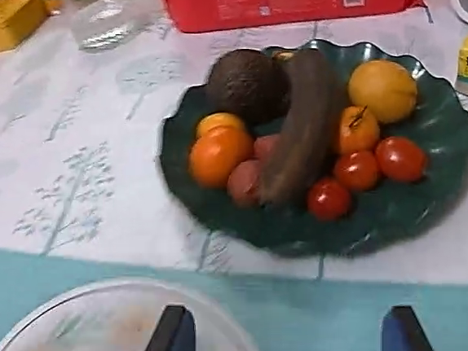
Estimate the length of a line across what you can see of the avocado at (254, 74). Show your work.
True size: about 5.6 cm
Edges: (238, 115), (264, 52)
Size in the image = sqrt((264 - 238)^2 + (115 - 52)^2) = 68 px
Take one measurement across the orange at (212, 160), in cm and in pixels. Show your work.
True size: about 4.9 cm
Edges: (195, 181), (240, 129)
Size in the image = sqrt((240 - 195)^2 + (181 - 129)^2) = 69 px
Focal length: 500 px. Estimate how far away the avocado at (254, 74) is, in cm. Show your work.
Depth = focal length * true size / size in the image = 500 * 5.6 / 68 = 41.2 cm
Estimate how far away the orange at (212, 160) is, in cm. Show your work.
Depth = focal length * true size / size in the image = 500 * 4.9 / 69 = 35.5 cm
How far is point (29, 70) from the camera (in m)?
0.564
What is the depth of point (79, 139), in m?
0.444
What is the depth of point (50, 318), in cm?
30.7
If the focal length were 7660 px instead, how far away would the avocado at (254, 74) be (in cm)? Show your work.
Depth = focal length * true size / size in the image = 7660 * 5.6 / 68 = 630.8 cm
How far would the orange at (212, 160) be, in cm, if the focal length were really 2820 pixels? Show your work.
Depth = focal length * true size / size in the image = 2820 * 4.9 / 69 = 200.3 cm
